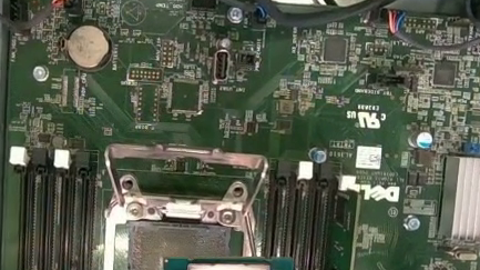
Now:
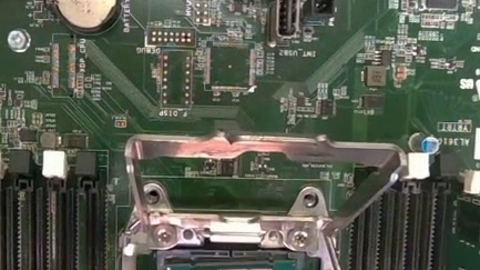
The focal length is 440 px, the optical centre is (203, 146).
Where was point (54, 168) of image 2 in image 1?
[62, 161]
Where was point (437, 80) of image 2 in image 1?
[330, 111]
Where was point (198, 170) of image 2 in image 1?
[161, 167]
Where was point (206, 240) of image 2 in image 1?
[164, 215]
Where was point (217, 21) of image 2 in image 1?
[177, 65]
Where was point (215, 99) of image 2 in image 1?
[174, 118]
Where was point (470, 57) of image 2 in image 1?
[354, 96]
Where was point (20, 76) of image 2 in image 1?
[40, 97]
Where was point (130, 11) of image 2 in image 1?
[117, 56]
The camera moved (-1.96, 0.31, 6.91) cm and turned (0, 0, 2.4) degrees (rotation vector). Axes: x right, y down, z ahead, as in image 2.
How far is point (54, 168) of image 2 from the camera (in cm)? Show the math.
Same point in image 1: (62, 161)
Lens distortion: small
Without the rotation = (62, 161) rotated by (0, 0, -2.4) degrees = (63, 167)
Disparity in x = 63 - 54 = 9 px, too small to triangulate
Depth by eye ≈ 13.5 cm
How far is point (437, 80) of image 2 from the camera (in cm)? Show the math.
Same point in image 1: (330, 111)
Lens distortion: small
Without the rotation = (330, 111) rotated by (0, 0, -2.4) degrees = (328, 106)
Disparity in x = 328 - 437 = -109 px
Pixels from centre = 328 - 203 = 125 px
Depth = (focal length · move right - pixels from centre · move ahead) / disparity = (440 · (-1.96) - 125 · 6.91) / (-109) = (-862.4 - 863.75) / (-109) = -1726.15 / (-109) = 15.8 cm
